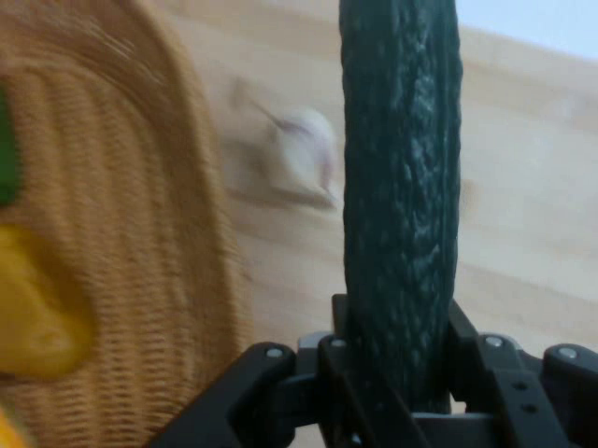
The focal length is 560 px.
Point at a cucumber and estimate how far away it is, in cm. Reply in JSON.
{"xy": [402, 61], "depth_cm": 13.3}
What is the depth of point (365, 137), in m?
0.139
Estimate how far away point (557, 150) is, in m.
0.342
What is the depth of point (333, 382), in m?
0.121
